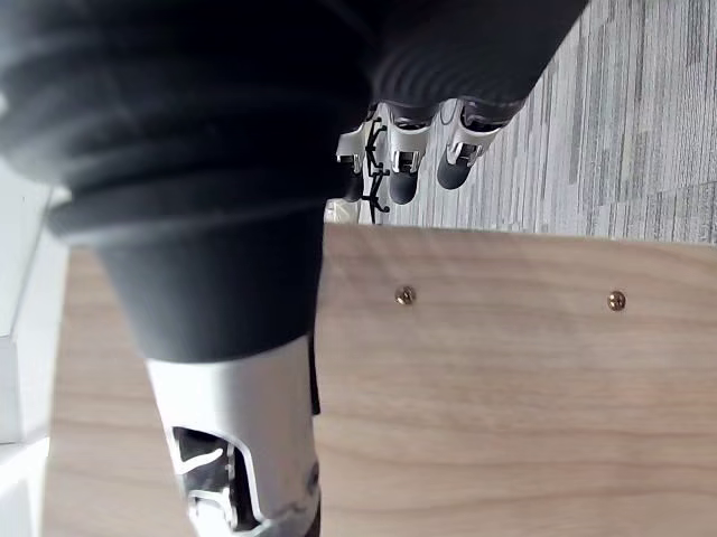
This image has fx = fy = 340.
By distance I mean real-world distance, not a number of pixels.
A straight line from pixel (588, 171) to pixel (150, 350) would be 108.0 centimetres long.
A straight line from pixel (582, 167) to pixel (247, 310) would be 108.7 centimetres long.
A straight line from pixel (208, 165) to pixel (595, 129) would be 108.7 centimetres long.
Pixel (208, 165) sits 5.0 centimetres from the camera.
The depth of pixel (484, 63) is 6.7 centimetres.
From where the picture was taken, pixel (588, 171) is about 86.2 centimetres away.
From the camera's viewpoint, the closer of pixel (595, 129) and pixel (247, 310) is pixel (247, 310).
